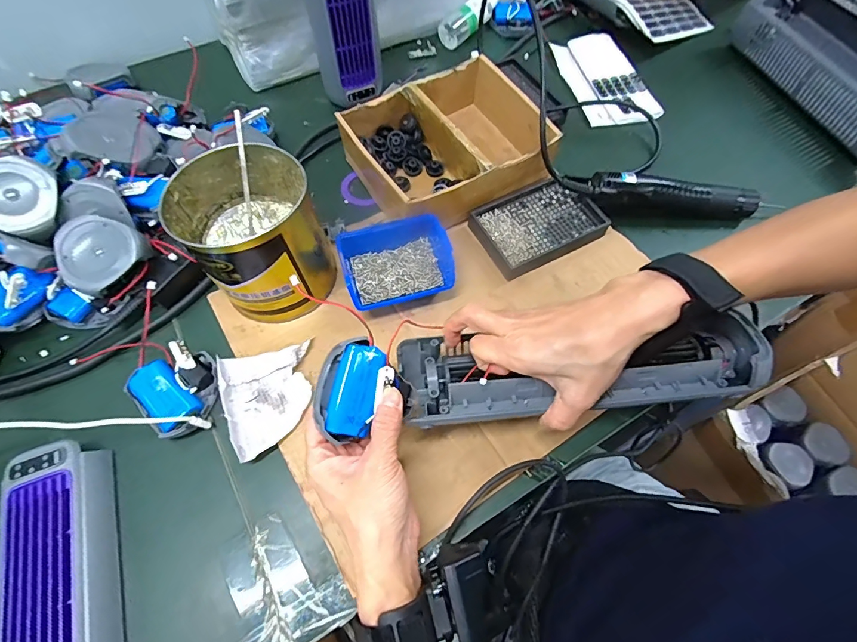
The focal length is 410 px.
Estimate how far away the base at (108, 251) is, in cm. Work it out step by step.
Edges: (67, 285), (136, 229)
Physical size ≈ 8.9 cm
Size in the image = √((136 − 67)² + (285 − 229)²) = 89 px
Distance from the camera = focal length × physical size / size in the image = 410 × 8.9 / 89 = 41.0 cm
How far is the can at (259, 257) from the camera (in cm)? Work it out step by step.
Edges: (184, 164), (314, 309)
Physical size ≈ 18.7 cm
Size in the image = √((314 − 184)² + (309 − 164)²) = 195 px
Distance from the camera = focal length × physical size / size in the image = 410 × 18.7 / 195 = 39.3 cm
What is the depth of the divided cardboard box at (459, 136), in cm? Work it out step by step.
Edges: (358, 179), (536, 106)
Physical size ≈ 23.2 cm
Size in the image = √((536 − 358)² + (179 − 106)²) = 192 px
Distance from the camera = focal length × physical size / size in the image = 410 × 23.2 / 192 = 49.5 cm
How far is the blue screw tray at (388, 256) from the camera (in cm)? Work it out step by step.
Edges: (342, 273), (452, 249)
Physical size ≈ 12.0 cm
Size in the image = √((452 − 342)² + (273 − 249)²) = 113 px
Distance from the camera = focal length × physical size / size in the image = 410 × 12.0 / 113 = 43.5 cm
